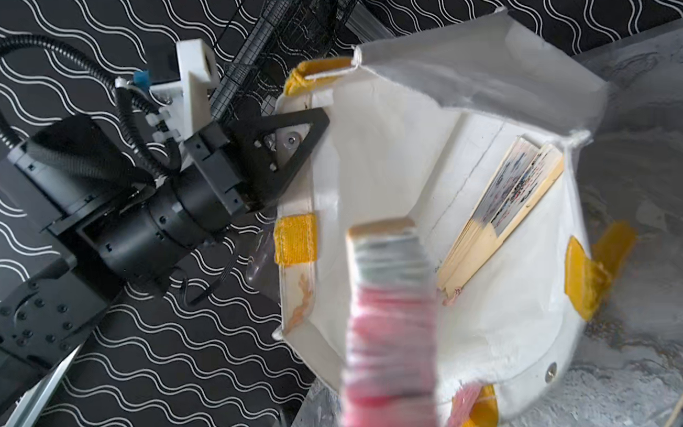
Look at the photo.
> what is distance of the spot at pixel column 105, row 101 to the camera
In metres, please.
The depth is 0.625 metres.
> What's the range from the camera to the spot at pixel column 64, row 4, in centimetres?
Its depth is about 60.4 centimetres.
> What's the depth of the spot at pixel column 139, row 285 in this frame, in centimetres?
31.1 centimetres or so.
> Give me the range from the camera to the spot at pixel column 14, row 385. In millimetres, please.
It's 303 millimetres away.
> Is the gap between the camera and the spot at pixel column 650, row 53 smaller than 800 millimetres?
yes
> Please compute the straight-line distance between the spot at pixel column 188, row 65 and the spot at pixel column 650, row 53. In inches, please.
I'd say 19.5 inches.
